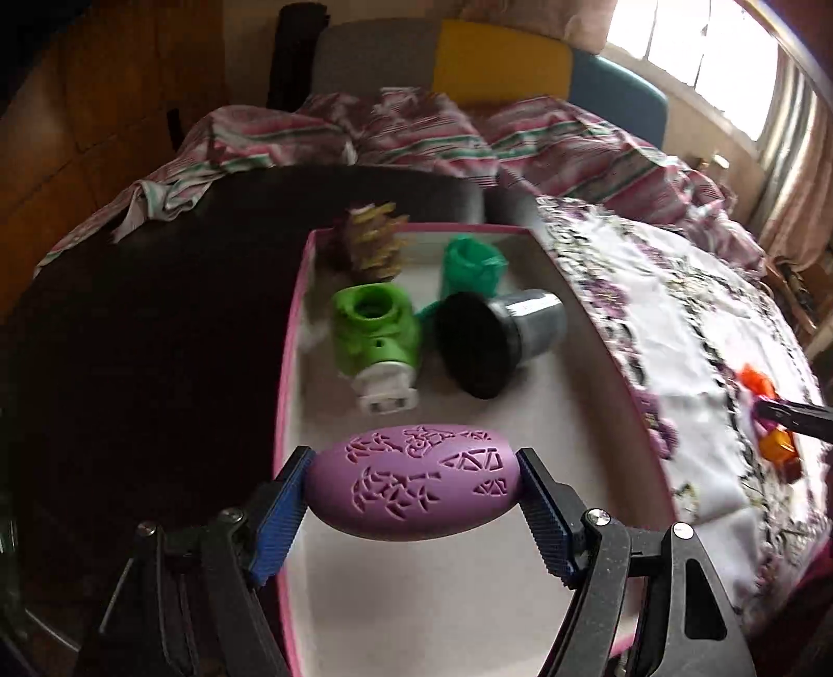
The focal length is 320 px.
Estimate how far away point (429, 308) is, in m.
0.191
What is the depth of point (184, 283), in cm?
24.2
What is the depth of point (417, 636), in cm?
10.5
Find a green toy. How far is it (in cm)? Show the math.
Location: (375, 334)
Edges: (371, 283), (385, 413)
Size in the image = √((385 − 371)² + (413 − 283)²) = 131 px
Actual size ≈ 7.1 cm
Distance from the camera = focal length × actual size / size in the image = 320 × 7.1 / 131 = 17.3 cm
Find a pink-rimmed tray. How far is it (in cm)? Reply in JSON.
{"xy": [598, 334], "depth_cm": 18.2}
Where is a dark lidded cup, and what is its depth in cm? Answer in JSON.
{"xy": [499, 341], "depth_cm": 15.6}
